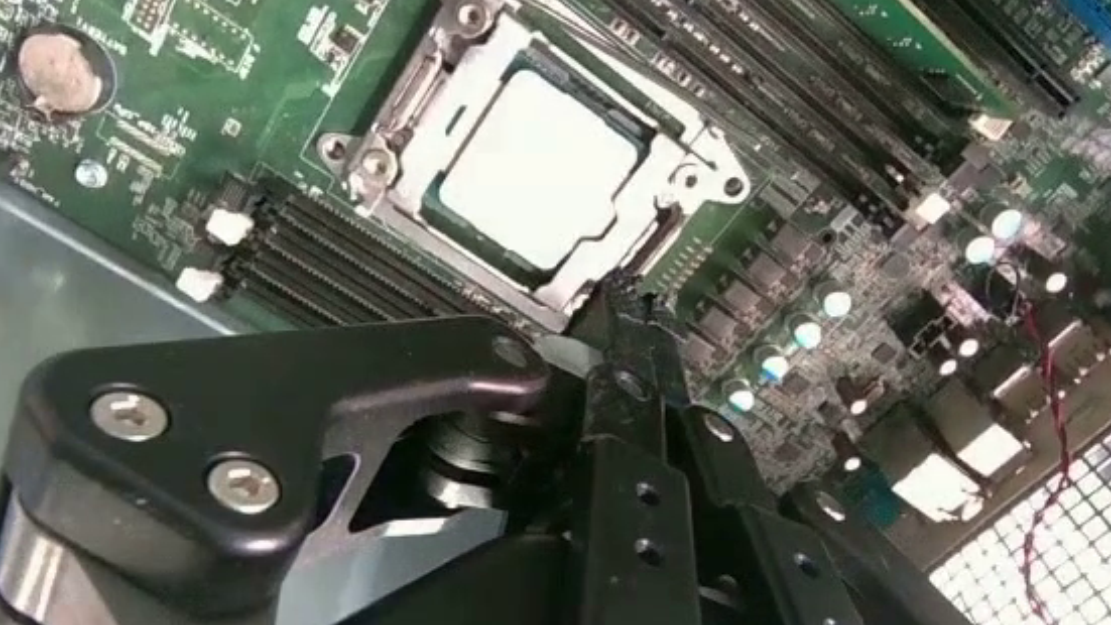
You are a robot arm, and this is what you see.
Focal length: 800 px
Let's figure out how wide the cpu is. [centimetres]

about 4.2 cm

